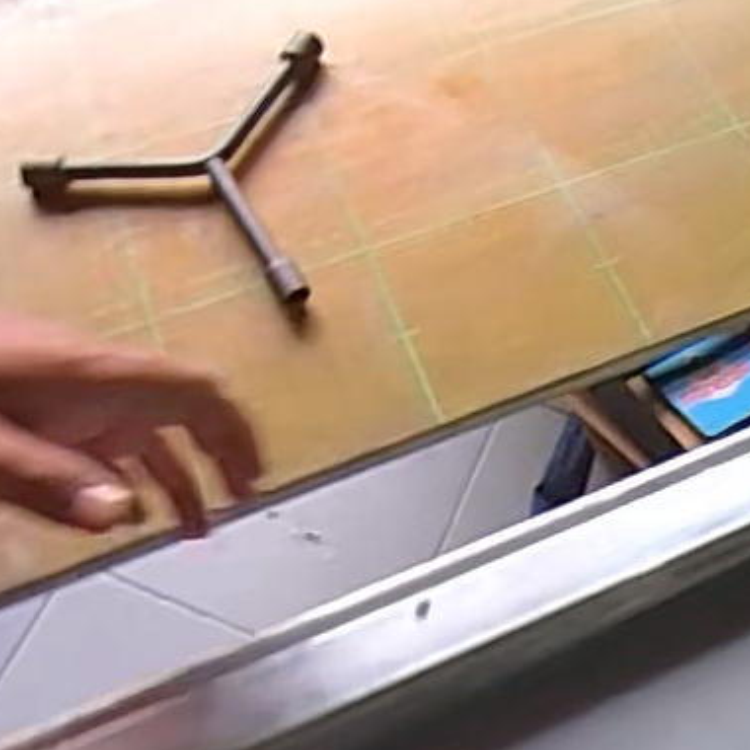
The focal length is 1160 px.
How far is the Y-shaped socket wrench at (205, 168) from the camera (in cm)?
57.0
